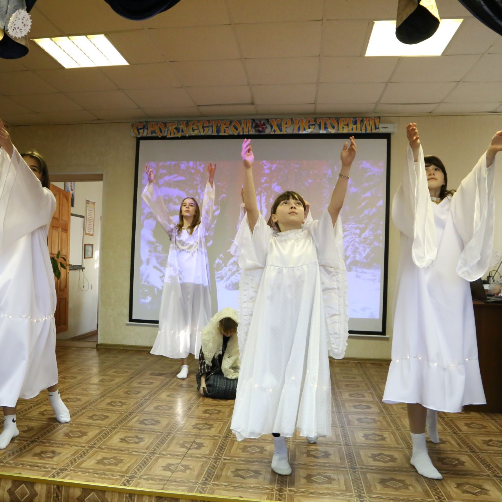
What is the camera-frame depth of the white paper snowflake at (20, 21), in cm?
255.9
